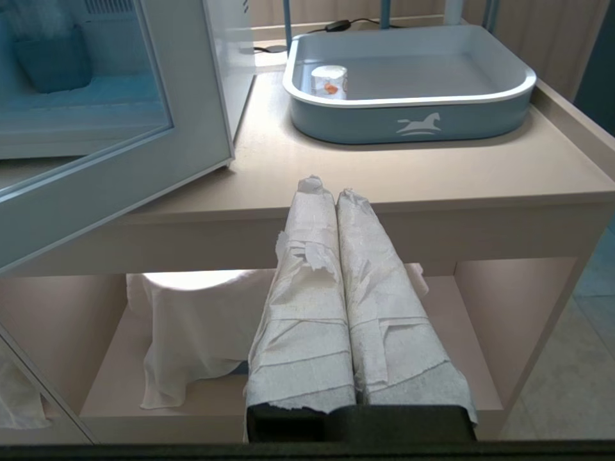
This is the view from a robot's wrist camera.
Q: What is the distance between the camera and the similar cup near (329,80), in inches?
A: 22.7 in, roughly.
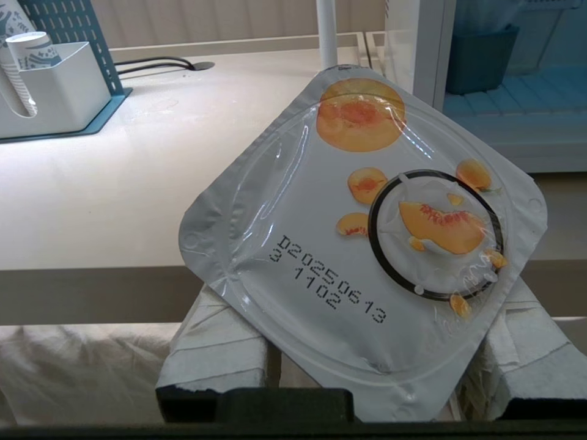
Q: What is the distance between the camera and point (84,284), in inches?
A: 16.3 in, roughly.
